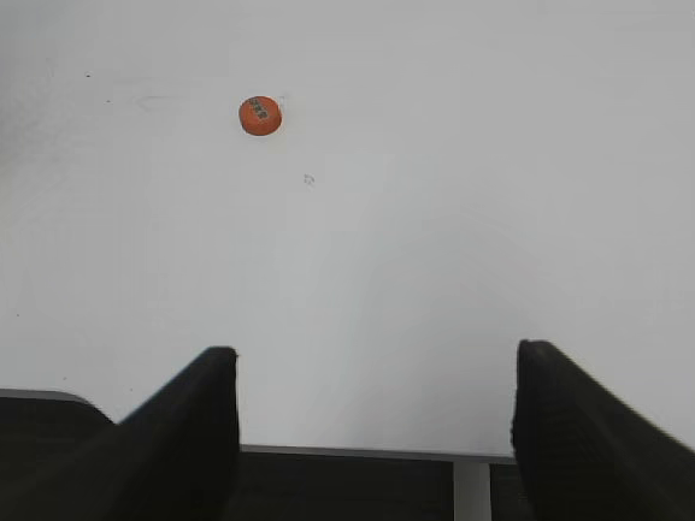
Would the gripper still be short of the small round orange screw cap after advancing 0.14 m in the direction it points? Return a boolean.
True
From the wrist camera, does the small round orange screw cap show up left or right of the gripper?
left
